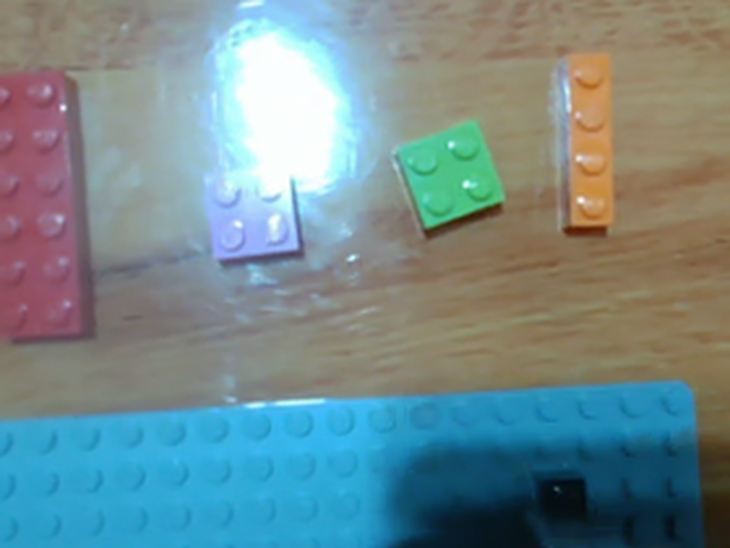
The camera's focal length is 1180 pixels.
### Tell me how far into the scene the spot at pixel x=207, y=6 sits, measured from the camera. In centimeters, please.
22.6

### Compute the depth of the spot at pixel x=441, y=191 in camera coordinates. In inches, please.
8.5

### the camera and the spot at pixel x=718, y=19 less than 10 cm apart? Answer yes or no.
No.

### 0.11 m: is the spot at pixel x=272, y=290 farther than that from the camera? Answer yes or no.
Yes.

